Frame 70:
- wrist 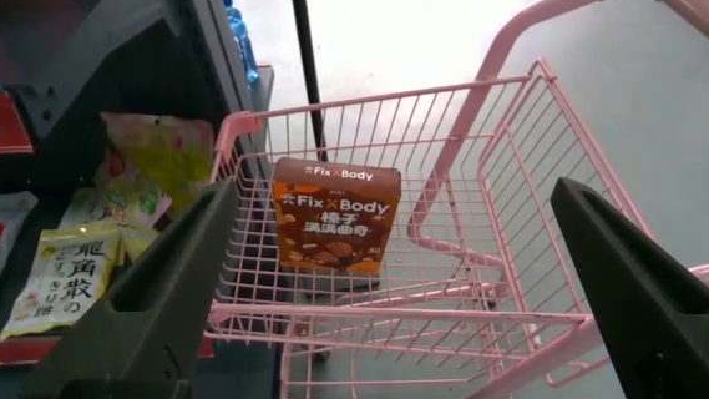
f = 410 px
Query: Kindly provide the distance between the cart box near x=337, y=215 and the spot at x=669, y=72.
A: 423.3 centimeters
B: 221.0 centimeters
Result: B
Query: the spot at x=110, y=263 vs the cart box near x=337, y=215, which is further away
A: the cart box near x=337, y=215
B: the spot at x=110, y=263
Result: B
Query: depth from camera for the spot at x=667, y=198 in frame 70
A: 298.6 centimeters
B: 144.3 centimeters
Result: B
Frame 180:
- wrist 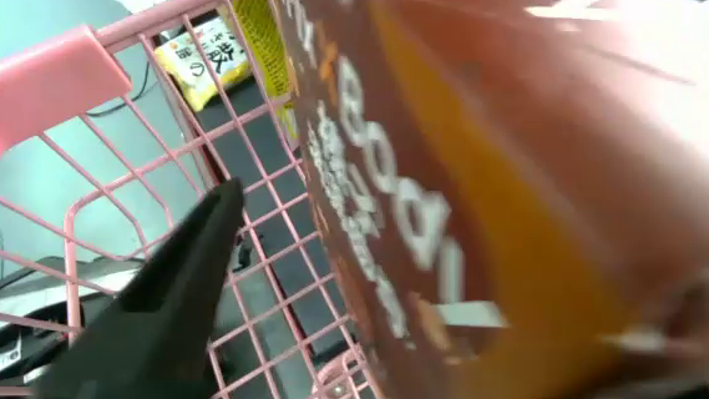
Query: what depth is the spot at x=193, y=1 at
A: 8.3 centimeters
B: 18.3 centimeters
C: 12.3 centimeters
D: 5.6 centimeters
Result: B
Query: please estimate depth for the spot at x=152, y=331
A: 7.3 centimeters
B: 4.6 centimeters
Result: A
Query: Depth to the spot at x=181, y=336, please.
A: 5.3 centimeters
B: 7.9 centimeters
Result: B
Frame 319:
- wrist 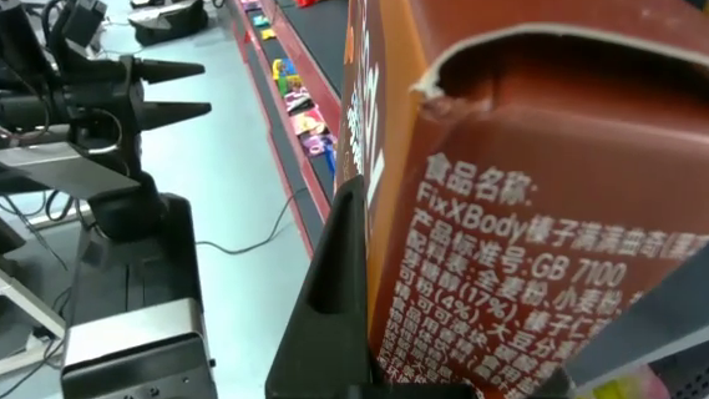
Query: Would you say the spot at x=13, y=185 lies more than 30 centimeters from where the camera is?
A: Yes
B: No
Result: A
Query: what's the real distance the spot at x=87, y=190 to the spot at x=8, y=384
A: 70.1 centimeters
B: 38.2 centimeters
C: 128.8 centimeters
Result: C
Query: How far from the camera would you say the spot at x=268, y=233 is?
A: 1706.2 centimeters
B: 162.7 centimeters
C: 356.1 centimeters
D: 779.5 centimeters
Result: B
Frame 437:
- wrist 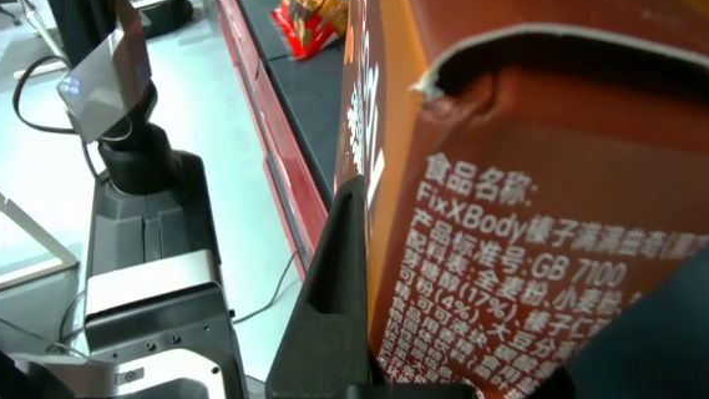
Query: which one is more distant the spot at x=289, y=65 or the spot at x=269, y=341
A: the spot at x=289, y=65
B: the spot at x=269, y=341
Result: B
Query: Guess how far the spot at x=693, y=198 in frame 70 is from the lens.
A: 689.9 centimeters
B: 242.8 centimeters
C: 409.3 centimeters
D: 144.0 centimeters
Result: D
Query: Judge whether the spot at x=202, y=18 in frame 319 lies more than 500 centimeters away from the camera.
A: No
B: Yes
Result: A
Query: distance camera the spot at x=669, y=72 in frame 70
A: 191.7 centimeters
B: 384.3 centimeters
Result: A
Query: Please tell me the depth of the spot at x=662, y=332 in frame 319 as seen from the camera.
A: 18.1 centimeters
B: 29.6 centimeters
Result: B
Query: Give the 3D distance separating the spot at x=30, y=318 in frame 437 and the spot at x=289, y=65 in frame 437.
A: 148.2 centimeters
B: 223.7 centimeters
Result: A
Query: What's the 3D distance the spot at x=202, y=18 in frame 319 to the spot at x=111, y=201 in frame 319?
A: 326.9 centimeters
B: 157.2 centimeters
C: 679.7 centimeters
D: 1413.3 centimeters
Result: A
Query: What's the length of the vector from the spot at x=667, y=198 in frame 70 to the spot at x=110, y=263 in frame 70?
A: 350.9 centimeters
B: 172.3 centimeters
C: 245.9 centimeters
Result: B
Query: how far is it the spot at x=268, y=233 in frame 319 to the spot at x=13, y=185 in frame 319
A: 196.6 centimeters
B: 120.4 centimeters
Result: B
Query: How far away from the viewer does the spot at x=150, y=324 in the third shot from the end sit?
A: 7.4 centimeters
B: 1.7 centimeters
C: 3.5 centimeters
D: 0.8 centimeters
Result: A
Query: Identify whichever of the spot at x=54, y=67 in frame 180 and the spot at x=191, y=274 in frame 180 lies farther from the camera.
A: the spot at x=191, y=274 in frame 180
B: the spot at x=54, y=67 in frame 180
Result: B
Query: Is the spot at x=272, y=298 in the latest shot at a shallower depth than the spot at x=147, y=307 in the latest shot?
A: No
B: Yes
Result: A
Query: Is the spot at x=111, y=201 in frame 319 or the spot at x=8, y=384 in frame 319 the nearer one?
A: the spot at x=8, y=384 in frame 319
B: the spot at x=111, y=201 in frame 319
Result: B
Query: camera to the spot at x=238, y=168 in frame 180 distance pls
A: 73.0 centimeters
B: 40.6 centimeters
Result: B
